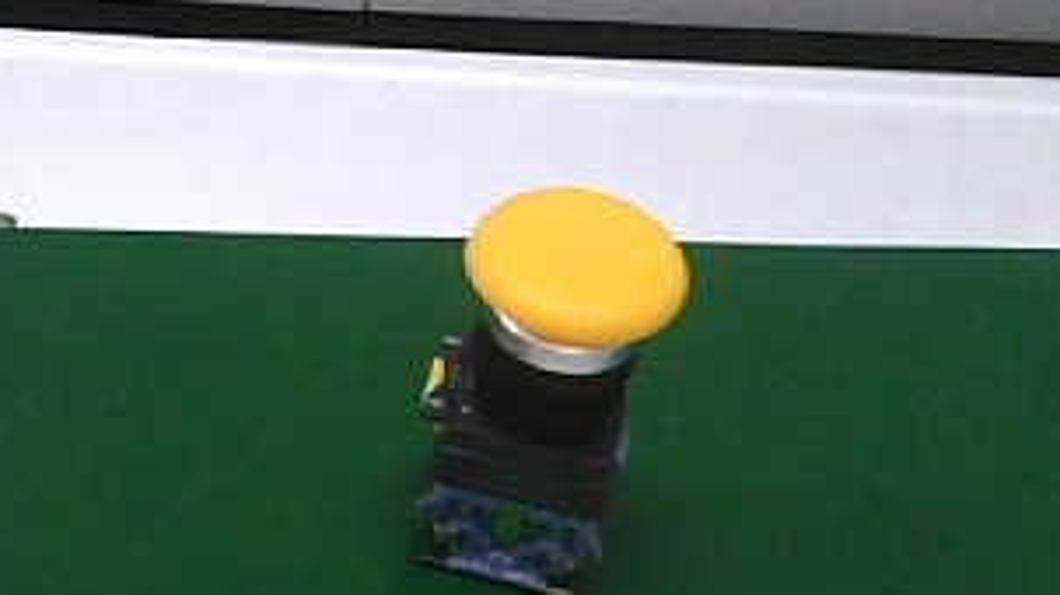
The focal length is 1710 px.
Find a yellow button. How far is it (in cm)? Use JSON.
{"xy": [578, 264], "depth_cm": 29.3}
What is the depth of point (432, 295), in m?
0.396
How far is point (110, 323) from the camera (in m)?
0.381
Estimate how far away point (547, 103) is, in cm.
57.2
